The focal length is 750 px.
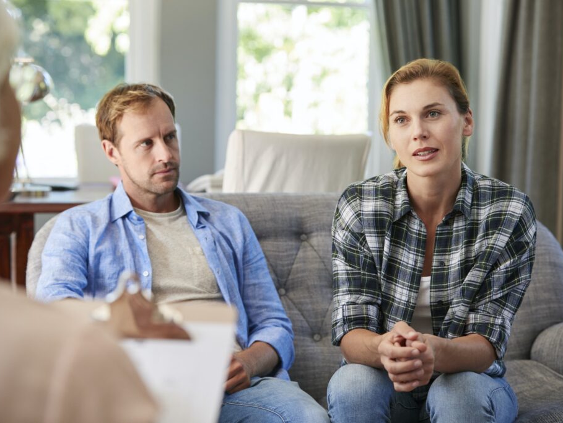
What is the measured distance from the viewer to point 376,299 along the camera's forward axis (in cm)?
169

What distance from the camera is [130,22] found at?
5.08 meters

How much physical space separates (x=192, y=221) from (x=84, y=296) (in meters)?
0.33

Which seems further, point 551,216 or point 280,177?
point 551,216

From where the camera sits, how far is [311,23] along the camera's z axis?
206 inches

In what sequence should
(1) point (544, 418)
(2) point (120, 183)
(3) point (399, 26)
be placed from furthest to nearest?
(3) point (399, 26) > (2) point (120, 183) > (1) point (544, 418)

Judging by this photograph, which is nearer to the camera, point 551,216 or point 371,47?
point 551,216

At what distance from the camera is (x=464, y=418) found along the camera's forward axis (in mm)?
1465

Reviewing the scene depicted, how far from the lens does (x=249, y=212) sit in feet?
7.04

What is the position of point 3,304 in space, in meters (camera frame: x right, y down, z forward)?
(-0.20, 0.07, 0.55)

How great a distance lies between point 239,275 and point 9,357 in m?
1.42

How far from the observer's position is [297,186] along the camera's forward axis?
2.84 meters

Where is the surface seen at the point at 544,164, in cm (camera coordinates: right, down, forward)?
(139, -25, 394)

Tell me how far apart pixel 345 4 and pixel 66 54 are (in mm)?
1957

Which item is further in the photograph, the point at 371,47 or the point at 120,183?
the point at 371,47

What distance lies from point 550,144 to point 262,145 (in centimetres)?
189

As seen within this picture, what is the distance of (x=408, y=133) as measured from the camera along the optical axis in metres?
1.71

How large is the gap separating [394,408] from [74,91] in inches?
160

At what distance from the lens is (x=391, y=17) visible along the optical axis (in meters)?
4.85

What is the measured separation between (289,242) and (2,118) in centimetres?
155

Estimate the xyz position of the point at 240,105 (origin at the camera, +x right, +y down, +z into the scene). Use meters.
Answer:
(-0.28, -0.74, 5.19)

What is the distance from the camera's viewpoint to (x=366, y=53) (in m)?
5.30

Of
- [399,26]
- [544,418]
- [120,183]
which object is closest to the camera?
[544,418]
